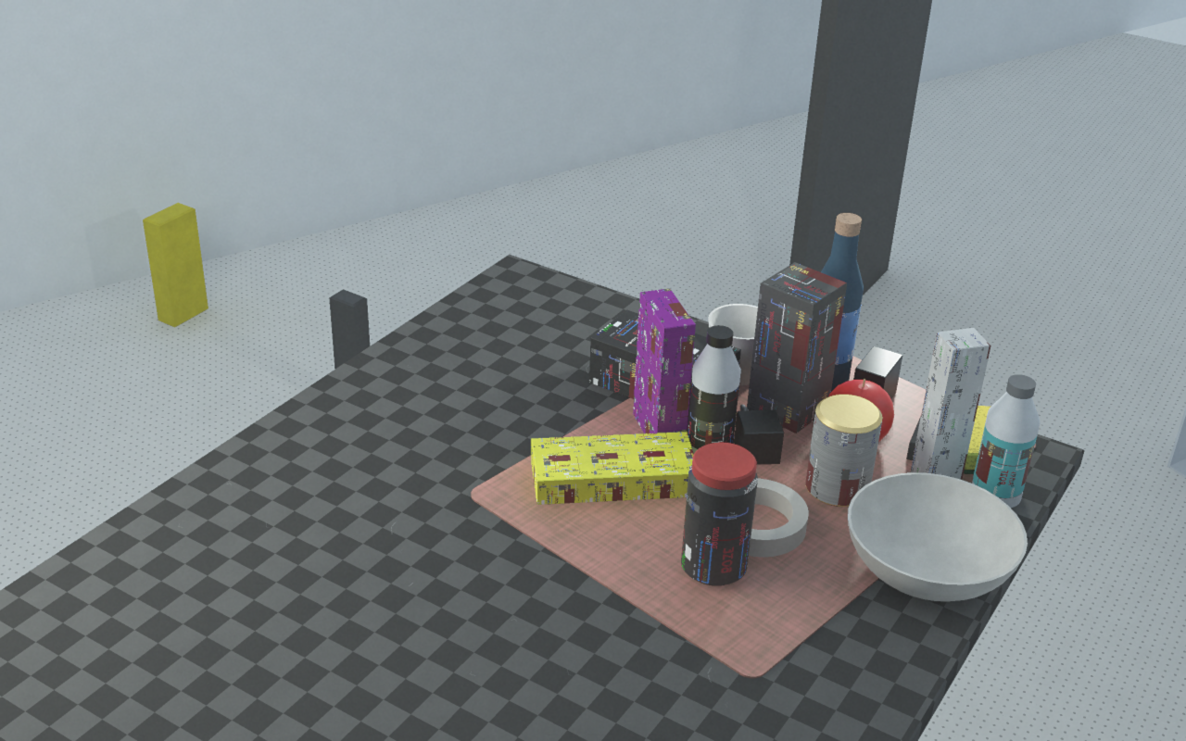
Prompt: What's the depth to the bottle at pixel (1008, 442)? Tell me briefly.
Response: The camera is 157 centimetres from the bottle at pixel (1008, 442).

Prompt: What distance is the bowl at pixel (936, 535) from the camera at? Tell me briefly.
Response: The depth is 156 centimetres.

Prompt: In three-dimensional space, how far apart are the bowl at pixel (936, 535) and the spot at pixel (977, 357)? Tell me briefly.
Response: Somewhere around 20 centimetres.

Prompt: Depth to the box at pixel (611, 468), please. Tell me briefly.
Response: 160 centimetres from the camera.

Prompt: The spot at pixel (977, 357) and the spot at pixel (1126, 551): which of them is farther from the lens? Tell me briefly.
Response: Looks like the spot at pixel (1126, 551).

